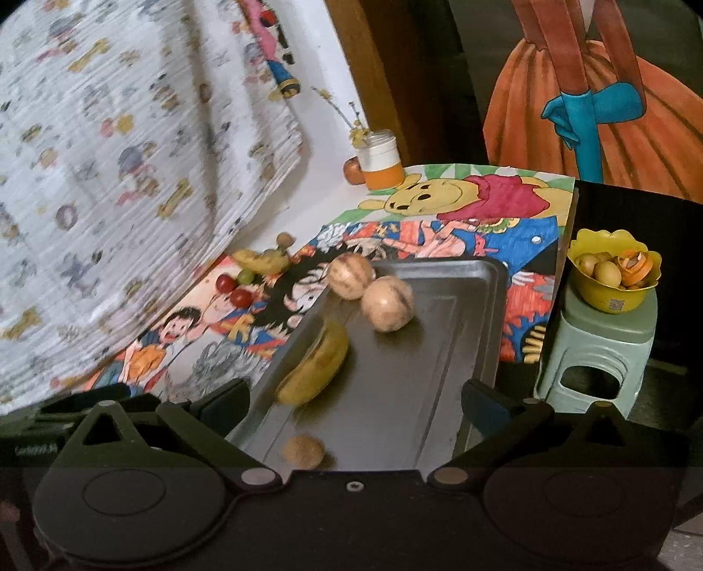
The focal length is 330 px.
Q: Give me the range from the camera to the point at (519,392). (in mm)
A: 214
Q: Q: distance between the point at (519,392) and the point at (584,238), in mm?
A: 554
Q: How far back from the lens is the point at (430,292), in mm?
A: 334
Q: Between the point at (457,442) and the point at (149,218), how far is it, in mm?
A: 472
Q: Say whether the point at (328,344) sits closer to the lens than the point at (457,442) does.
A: No
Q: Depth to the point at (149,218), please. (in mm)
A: 401
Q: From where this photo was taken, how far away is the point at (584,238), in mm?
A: 571
